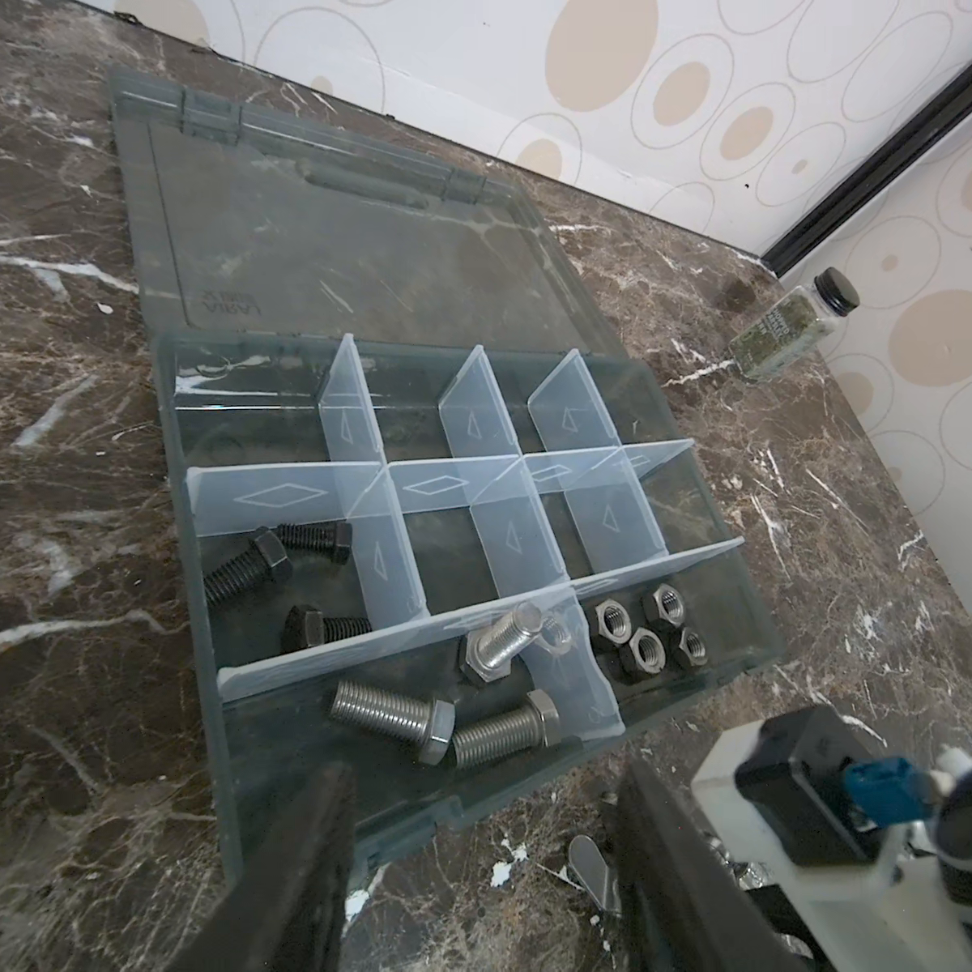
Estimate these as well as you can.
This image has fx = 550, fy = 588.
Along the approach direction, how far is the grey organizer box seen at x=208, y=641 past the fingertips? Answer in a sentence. Projected onto the approach axis, the distance from the fingertips to the grey organizer box seen at x=208, y=641 comes to 3.0 inches.
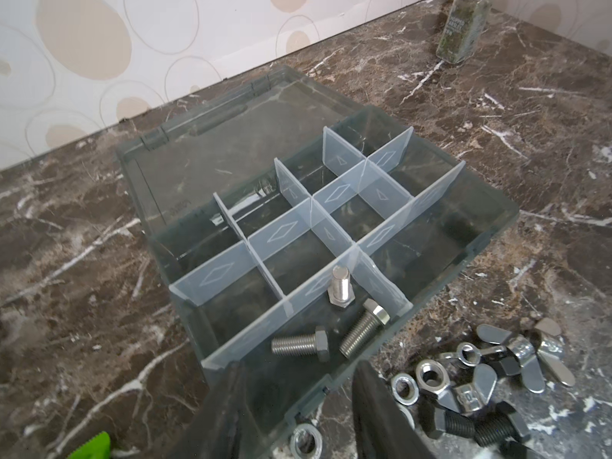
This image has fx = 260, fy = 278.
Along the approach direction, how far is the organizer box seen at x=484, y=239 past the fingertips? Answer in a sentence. Projected onto the approach axis, the distance from the fingertips to the organizer box seen at x=484, y=239 comes to 5.2 inches.
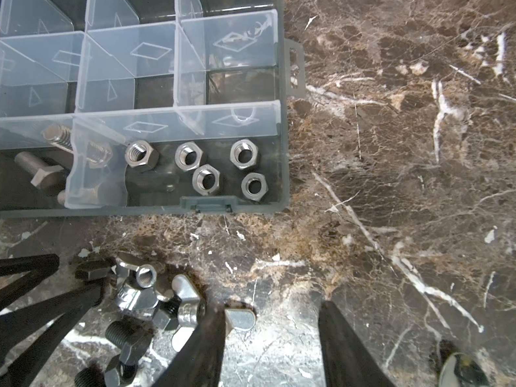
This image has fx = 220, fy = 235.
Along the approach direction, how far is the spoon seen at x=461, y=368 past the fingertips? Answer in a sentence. Projected onto the approach axis, the distance from the fingertips to the spoon seen at x=461, y=368 comes to 0.8 inches.
